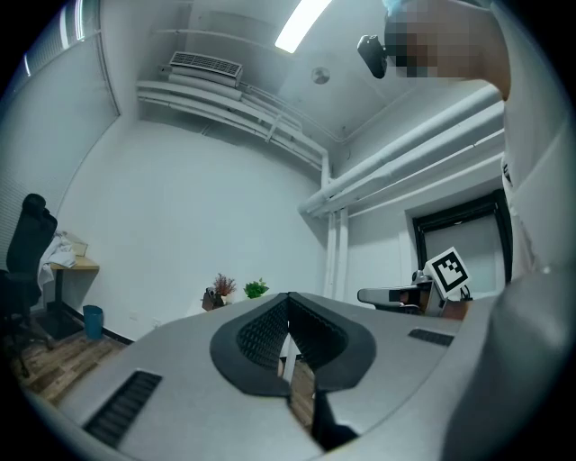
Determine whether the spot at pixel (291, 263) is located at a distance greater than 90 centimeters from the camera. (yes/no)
yes
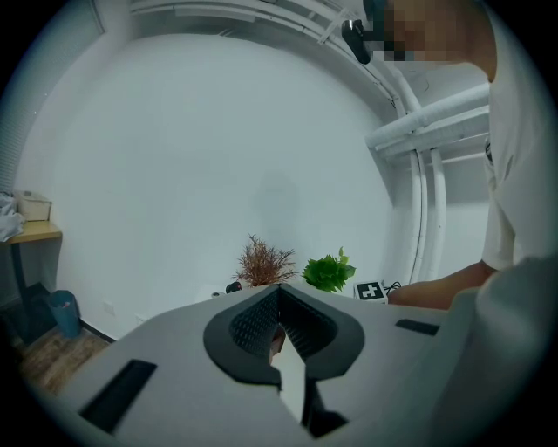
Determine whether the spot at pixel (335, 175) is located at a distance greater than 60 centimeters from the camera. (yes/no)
yes
